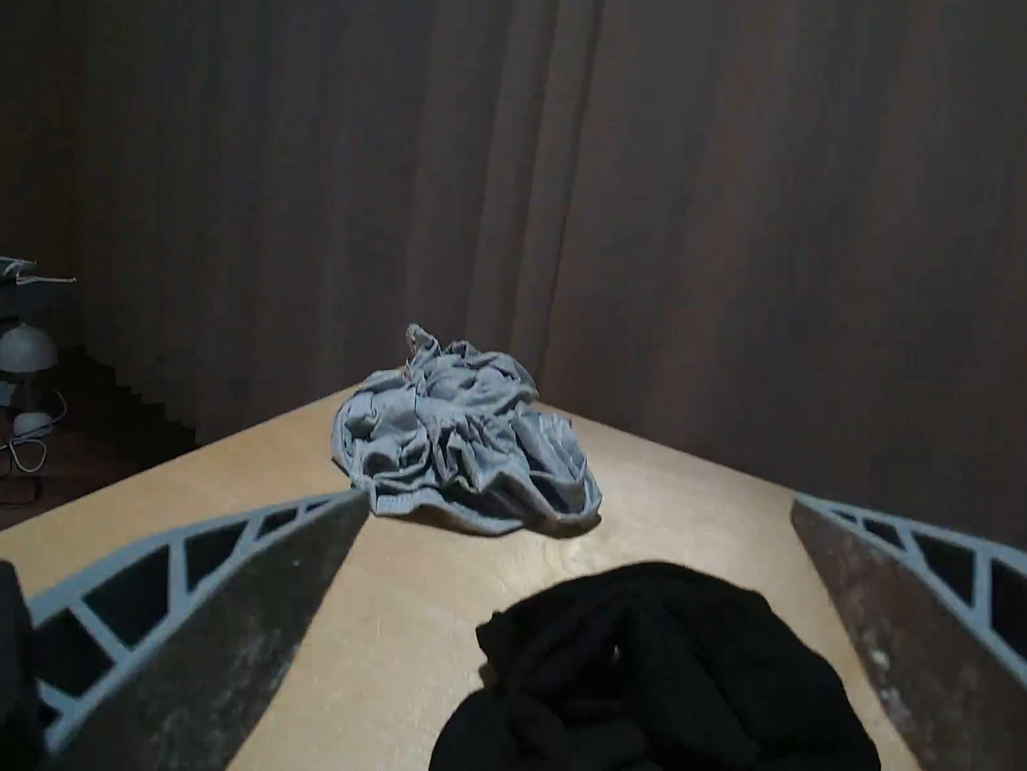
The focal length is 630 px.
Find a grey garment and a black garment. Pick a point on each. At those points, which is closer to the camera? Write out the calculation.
Grey garment: at (444, 437), depth: about 41.0 cm
Black garment: at (650, 704), depth: about 24.7 cm
Depths: 24.7 < 41.0
Answer: black garment
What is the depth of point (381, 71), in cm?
123.9
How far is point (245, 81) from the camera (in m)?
1.415
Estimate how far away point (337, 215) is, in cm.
131.7
